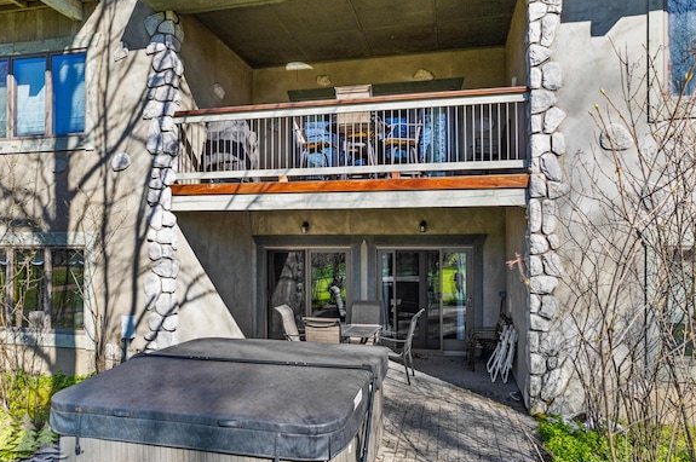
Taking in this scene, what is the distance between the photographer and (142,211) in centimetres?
674

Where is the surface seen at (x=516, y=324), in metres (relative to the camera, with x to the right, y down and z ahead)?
(2.53, 1.41, 6.95)

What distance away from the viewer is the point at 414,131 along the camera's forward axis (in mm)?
8087

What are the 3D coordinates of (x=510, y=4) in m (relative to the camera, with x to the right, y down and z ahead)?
(2.47, -3.46, 7.04)

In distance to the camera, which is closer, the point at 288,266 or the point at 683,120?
the point at 683,120

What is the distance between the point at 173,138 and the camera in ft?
21.9

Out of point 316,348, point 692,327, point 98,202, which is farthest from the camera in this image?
point 98,202

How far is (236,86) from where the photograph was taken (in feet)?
29.3

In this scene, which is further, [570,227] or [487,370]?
[487,370]

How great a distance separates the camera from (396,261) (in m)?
9.17

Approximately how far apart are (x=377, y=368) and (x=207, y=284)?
13.8 feet

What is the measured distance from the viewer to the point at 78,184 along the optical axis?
6.94 metres

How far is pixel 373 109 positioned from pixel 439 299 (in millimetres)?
4352

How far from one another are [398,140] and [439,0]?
2214mm

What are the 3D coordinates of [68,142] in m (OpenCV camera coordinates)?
(-4.32, -1.37, 6.96)

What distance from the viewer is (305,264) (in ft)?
31.4

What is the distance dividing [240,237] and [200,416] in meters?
6.18

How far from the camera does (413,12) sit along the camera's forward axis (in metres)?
7.34

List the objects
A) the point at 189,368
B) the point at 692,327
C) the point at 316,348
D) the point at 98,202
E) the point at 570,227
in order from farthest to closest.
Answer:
the point at 98,202
the point at 570,227
the point at 316,348
the point at 189,368
the point at 692,327

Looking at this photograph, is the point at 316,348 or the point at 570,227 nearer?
the point at 316,348

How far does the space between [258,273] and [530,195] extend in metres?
5.77

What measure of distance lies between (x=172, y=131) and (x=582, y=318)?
6.08 metres

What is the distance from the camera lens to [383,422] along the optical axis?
206 inches
